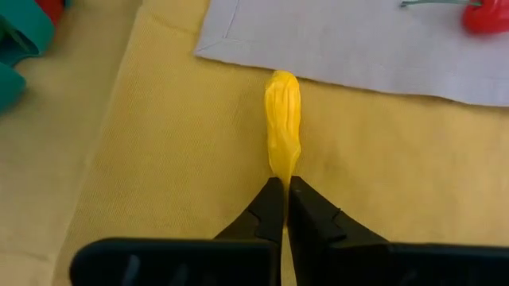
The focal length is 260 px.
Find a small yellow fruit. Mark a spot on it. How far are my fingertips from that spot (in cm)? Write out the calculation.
Where the fingertips would meet: at (280, 190), depth ≈ 11.0 cm
Small yellow fruit: at (283, 119), depth ≈ 10.6 cm
Forward = object depth − fingertip depth = 10.6 − 11.0 = -0.4 cm
Right of the fingertips ≈ 0.1 cm
Down from the fingertips ≈ -3.0 cm
Straight-line distance = √(forward² + right² + down²) = √((-0.4)² + 0.1² + (-3.0)²) = 3.0 cm
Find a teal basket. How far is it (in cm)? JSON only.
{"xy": [19, 48], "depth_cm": 11.7}
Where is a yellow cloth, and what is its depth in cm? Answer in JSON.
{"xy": [159, 159], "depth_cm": 11.0}
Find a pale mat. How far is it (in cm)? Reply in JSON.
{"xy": [359, 40], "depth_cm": 12.9}
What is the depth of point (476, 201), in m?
0.11
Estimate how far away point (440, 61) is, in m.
0.13
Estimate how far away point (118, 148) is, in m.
0.11
